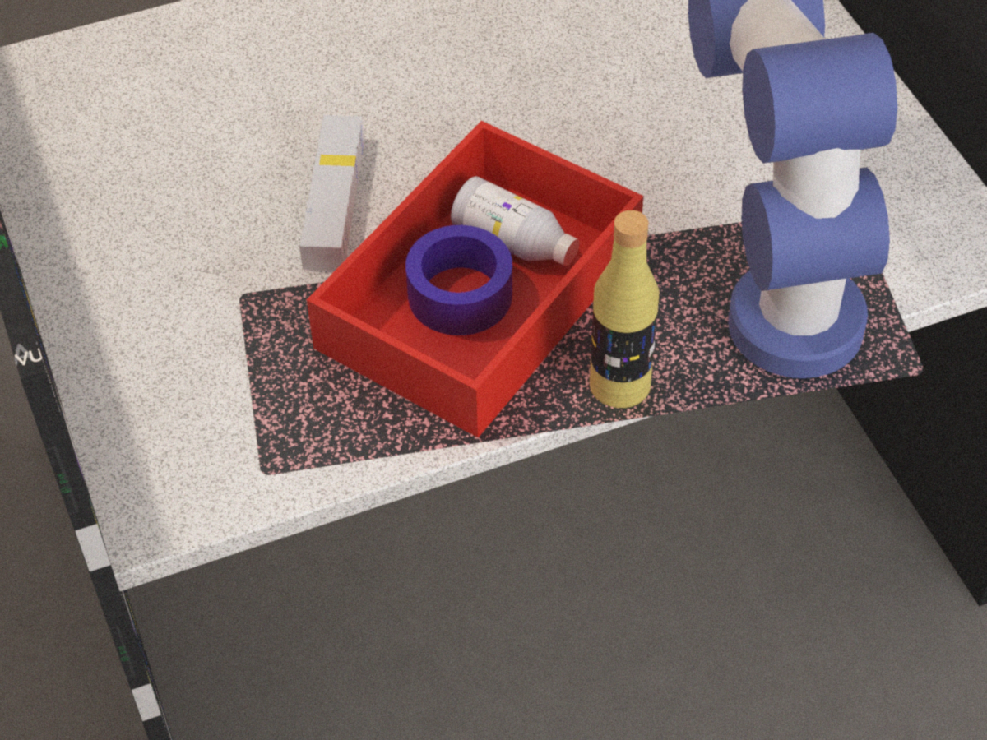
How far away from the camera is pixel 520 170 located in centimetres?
188.9

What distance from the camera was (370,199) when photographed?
191.8cm

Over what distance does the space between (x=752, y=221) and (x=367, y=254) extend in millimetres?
384

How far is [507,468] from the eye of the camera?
2.553 m

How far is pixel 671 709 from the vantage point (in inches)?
90.99

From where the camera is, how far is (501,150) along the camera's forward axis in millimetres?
1884

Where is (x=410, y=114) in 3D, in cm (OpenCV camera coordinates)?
(-9.4, -28.6, 199.9)

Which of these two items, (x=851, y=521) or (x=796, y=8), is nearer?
(x=796, y=8)

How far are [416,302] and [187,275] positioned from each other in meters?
0.251

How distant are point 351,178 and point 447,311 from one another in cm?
21.5

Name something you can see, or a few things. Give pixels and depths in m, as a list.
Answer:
- box (332,192): 1.874 m
- bottle (624,318): 1.632 m

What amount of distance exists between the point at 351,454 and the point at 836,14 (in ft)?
2.727

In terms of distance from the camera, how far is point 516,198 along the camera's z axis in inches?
72.29

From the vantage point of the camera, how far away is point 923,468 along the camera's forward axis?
2.437 m

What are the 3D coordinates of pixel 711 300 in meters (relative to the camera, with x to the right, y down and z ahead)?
(0.223, -0.071, 1.822)

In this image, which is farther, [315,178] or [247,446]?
[315,178]

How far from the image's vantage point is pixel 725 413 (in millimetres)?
2609

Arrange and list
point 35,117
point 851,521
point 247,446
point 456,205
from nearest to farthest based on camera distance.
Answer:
point 247,446, point 456,205, point 35,117, point 851,521
